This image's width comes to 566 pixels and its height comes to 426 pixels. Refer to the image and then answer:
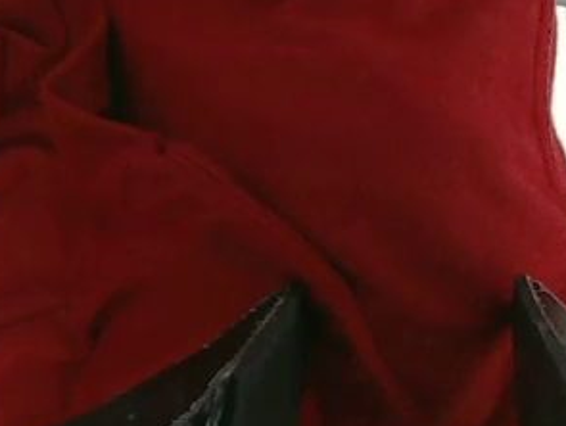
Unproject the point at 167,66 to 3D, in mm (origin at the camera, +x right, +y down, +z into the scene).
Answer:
(-23, -30, 159)

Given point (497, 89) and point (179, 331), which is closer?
point (497, 89)

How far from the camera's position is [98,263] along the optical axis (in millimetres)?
171

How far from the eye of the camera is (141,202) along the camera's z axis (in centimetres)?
15.5

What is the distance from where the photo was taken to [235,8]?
0.510 feet

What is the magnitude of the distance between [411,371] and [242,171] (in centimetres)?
4.9

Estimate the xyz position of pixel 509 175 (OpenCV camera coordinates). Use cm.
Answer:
(4.2, -0.7, 13.5)

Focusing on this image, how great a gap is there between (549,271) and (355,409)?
0.04 meters

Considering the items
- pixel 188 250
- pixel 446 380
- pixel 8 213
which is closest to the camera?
pixel 446 380

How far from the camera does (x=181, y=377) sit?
3.88 inches

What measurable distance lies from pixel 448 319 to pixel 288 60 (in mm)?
57

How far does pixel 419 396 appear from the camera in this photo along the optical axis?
0.435 feet

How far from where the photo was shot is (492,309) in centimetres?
13.4

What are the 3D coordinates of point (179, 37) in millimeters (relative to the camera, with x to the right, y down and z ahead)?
(-21, -36, 159)

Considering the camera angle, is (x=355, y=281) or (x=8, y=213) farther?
(x=8, y=213)

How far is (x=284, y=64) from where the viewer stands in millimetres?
143

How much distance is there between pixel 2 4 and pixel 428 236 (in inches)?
4.40

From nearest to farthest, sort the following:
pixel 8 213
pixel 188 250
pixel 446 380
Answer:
pixel 446 380 < pixel 188 250 < pixel 8 213

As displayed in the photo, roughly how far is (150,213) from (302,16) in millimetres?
49

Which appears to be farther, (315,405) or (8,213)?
(8,213)

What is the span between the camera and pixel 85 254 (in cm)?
17.4

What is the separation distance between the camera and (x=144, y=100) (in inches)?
6.48

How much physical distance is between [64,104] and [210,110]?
29 mm
